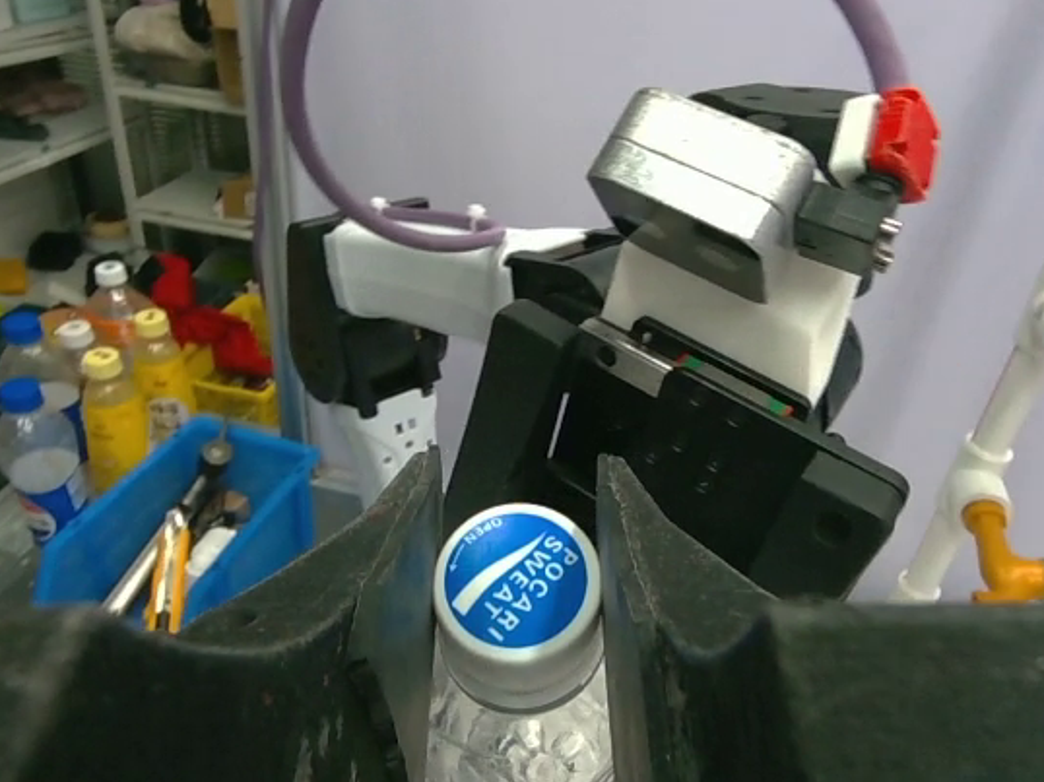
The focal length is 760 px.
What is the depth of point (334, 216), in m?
0.465
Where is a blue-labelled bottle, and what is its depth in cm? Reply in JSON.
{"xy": [37, 458], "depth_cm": 65.8}
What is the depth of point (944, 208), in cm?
63.2
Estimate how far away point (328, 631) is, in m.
0.070
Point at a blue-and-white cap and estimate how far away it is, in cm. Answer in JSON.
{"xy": [517, 598], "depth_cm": 10.6}
